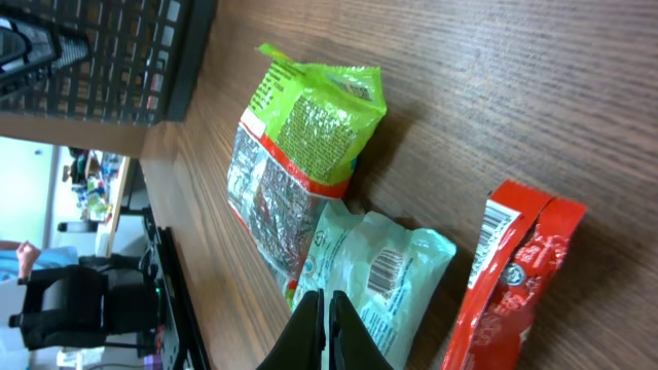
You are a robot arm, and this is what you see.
Given the point at (65, 244) and the point at (597, 265), return the one farther from the camera. Return JSON.
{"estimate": "point at (65, 244)"}
Given the point at (597, 134) and the point at (218, 297), return the one farther from the camera. Return JSON.
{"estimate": "point at (218, 297)"}
Given the point at (315, 249) and the point at (570, 253), return the one farther from the camera. Return JSON.
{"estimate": "point at (315, 249)"}
Please compute the straight-line distance between the point at (218, 297) and the point at (516, 131). I need it in centimeters. Return JSON.
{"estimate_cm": 34.1}
quick q: the point at (516, 131) under 30 cm from the cam? Return JSON.
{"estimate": true}
Determine the distance from the point at (315, 249) to the point at (65, 244). I need it in centimeters. Return JSON.
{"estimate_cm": 266.0}
I want to know how far the point at (570, 253) is from the point at (597, 134). I need it in centimeters. Return JSON.
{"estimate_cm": 4.4}
